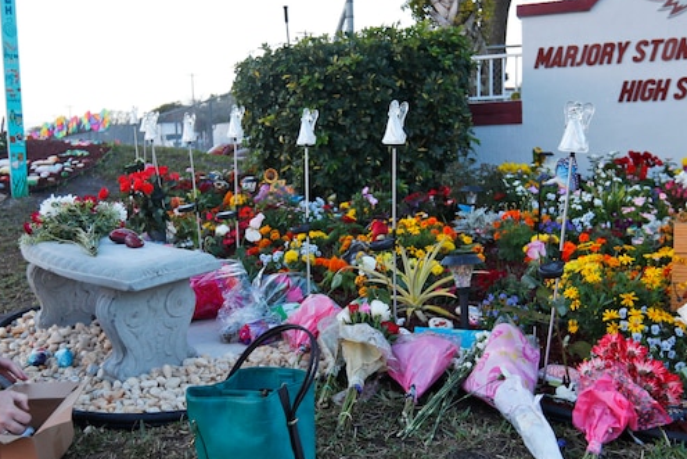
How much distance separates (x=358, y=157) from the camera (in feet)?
19.2

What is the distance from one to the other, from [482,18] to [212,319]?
229 inches

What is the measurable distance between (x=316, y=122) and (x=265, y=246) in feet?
4.83

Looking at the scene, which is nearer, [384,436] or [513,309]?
[384,436]

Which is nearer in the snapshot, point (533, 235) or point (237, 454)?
point (237, 454)

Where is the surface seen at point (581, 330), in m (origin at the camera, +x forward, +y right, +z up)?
(3.08, 1.02, -0.44)

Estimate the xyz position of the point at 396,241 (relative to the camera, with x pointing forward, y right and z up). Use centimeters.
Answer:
(408, 30, -7)

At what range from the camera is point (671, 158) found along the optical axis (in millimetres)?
6753

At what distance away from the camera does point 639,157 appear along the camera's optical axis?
5.72 m

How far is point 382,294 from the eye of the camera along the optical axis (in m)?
3.55

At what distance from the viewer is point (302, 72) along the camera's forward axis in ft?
19.2

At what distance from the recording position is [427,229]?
14.2 ft

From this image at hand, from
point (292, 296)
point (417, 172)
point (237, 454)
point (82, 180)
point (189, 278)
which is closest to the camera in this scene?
point (237, 454)

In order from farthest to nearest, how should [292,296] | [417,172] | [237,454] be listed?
[417,172], [292,296], [237,454]

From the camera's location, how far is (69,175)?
9.28 metres

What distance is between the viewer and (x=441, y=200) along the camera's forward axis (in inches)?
213

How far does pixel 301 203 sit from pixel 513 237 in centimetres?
184

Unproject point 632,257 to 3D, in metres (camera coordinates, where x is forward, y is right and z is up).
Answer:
(3.67, 1.47, -0.14)

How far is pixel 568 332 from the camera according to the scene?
3064 mm

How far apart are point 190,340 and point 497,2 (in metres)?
11.2

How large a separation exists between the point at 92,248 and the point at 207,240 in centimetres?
176

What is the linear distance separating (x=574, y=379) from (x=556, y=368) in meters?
0.13

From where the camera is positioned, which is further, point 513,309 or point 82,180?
point 82,180
